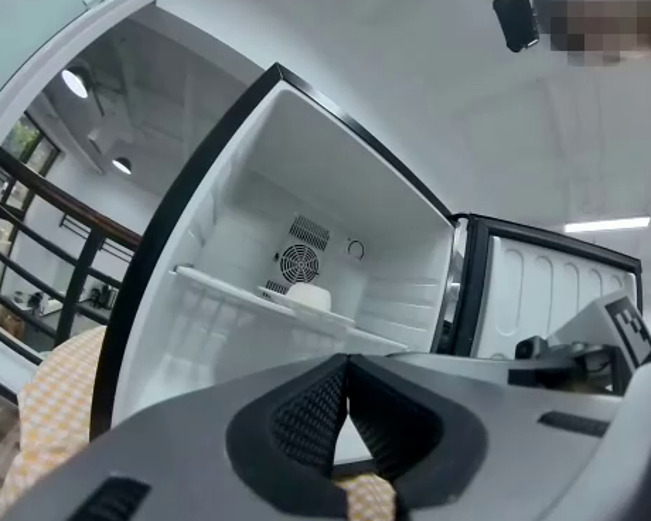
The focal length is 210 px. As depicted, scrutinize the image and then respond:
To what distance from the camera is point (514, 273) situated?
28.1 cm

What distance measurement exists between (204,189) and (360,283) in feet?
1.306

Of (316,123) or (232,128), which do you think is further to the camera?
(316,123)

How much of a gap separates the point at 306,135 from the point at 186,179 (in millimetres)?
180

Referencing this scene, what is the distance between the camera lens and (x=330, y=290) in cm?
46.2

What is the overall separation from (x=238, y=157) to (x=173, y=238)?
11.7 cm

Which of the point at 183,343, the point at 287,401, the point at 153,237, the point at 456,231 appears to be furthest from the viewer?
the point at 456,231

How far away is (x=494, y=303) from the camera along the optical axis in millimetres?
277

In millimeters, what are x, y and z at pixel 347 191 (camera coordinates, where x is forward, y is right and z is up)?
(371, 39, 124)

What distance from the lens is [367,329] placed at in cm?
43.6

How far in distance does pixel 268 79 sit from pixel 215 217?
0.658 ft

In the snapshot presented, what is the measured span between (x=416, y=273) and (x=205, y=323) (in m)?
0.395

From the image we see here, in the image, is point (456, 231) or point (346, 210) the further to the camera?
point (346, 210)

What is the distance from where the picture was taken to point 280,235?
414mm

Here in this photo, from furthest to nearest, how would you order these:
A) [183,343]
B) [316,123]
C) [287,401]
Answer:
[183,343] → [316,123] → [287,401]

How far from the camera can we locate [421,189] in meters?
0.316

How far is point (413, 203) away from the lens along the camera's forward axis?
1.105 feet

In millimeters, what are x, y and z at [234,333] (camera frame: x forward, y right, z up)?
(366, -166, -133)

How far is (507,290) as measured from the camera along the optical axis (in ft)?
0.911

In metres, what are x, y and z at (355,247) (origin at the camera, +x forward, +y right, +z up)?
(0.500, 0.072, 0.032)

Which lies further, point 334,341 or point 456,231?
point 334,341

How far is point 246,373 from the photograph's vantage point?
0.369 m

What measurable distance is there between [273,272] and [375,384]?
1.121 ft
